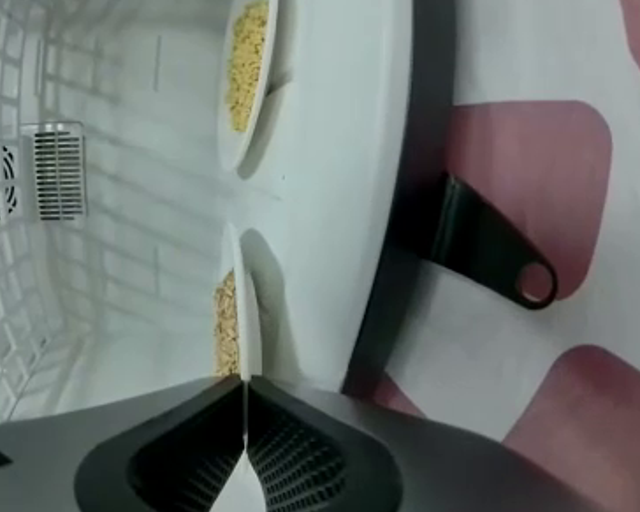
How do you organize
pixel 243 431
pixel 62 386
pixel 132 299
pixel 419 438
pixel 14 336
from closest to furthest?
pixel 419 438, pixel 243 431, pixel 14 336, pixel 62 386, pixel 132 299

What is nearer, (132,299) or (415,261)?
(415,261)

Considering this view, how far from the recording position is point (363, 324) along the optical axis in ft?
0.32

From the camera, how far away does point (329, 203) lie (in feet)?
0.32

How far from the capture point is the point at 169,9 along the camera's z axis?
16.0 cm

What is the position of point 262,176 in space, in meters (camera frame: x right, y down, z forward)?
(-0.033, -0.047, 0.151)

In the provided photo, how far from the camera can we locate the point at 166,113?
7.83 inches

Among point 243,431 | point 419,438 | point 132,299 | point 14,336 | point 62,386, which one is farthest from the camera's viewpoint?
point 132,299

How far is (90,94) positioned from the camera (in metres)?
0.16

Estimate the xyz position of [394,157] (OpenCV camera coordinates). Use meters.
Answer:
(0.023, -0.029, 0.079)

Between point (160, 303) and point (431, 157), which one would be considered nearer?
point (431, 157)

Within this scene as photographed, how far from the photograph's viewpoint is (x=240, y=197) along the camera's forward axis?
0.663 feet

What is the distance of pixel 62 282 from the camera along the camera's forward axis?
19.6 cm

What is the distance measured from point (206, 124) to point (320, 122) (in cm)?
17.7

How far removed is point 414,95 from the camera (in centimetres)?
7.4

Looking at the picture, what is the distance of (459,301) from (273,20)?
0.15 m

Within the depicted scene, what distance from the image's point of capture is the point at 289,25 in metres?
0.10

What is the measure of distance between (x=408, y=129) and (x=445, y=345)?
0.09 meters

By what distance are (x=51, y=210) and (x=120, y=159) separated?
90mm

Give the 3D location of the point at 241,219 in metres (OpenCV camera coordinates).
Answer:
(-0.059, -0.029, 0.196)

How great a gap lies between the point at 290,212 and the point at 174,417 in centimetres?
9.6

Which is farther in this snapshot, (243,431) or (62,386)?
(62,386)
